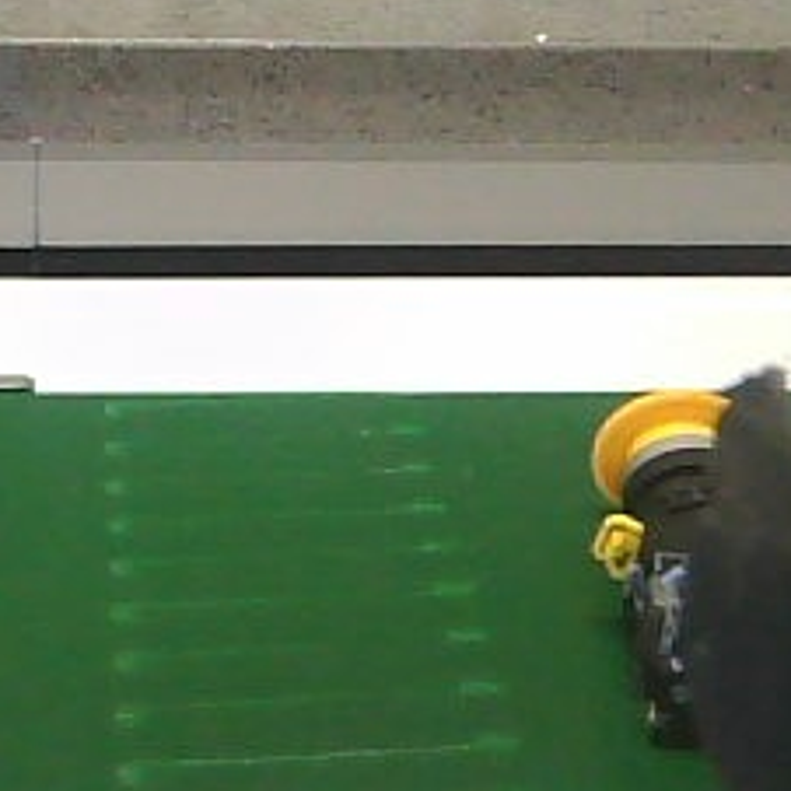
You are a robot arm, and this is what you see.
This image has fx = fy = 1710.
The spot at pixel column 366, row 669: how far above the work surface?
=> 0.0 inches
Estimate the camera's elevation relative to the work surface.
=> 10.8 inches
